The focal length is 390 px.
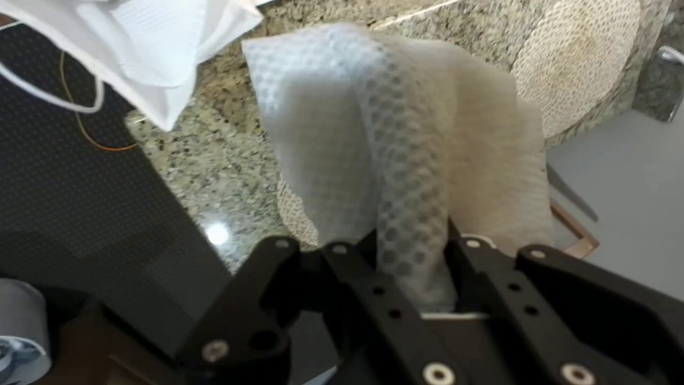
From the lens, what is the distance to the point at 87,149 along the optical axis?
4.786 feet

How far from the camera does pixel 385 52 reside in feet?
0.499

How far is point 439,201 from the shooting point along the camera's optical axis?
13.7cm

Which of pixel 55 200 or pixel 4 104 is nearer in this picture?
pixel 4 104

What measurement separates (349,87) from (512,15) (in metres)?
0.728

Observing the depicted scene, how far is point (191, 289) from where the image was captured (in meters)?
2.101

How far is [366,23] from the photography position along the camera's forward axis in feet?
2.204

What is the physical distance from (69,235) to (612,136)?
6.644 ft

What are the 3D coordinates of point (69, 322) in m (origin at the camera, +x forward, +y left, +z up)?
(1.823, 1.277, -0.599)

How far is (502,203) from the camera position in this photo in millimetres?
165

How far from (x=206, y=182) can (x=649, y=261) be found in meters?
1.387

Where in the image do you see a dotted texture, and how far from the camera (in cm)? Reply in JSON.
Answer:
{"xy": [342, 123], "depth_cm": 15.8}

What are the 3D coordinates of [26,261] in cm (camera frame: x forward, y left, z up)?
(160.2, 129.7, -27.7)

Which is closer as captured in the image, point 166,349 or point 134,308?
point 134,308

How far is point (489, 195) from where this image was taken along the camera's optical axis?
164 millimetres

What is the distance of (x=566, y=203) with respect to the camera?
4.935ft

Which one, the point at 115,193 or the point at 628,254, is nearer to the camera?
the point at 628,254

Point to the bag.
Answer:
(224,32)

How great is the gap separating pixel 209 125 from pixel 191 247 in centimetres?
145.7
